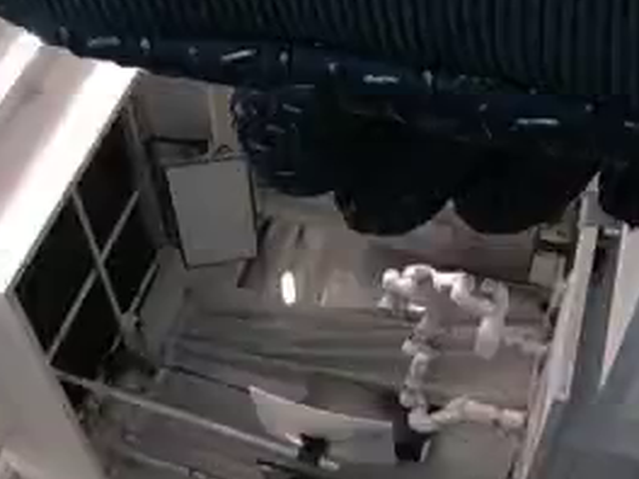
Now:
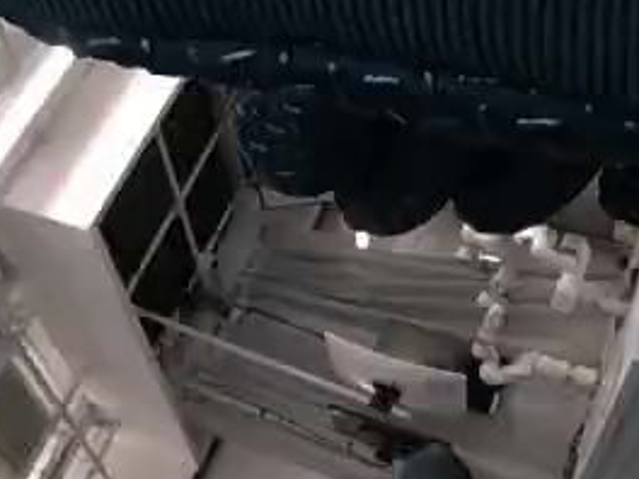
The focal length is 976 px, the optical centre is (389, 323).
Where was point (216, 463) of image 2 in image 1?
out of view
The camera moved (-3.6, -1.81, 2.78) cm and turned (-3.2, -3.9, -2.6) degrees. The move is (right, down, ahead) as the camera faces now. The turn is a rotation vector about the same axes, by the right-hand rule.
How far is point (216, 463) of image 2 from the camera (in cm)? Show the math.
Same point in image 1: out of view, so can't triangulate
Depth ≈ 482.3 cm
